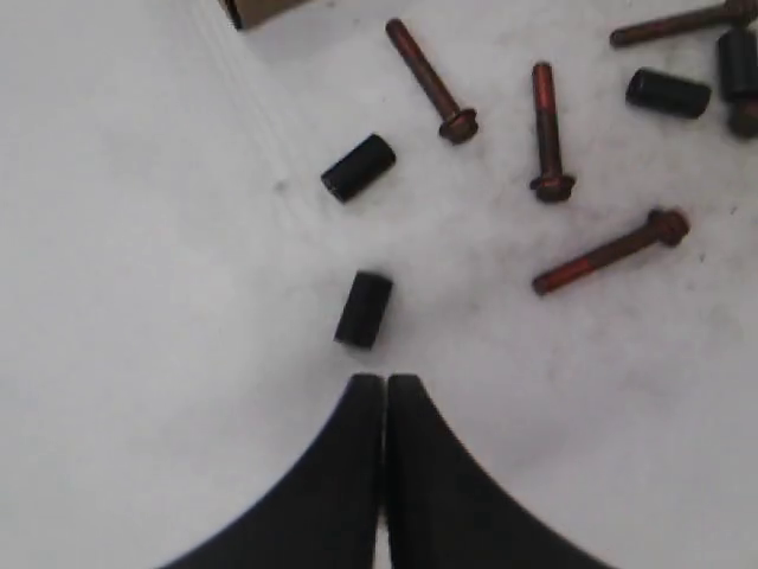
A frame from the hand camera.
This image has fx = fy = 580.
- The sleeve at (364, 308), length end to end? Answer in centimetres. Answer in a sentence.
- The length of the sleeve at (364, 308) is about 3.7 centimetres.
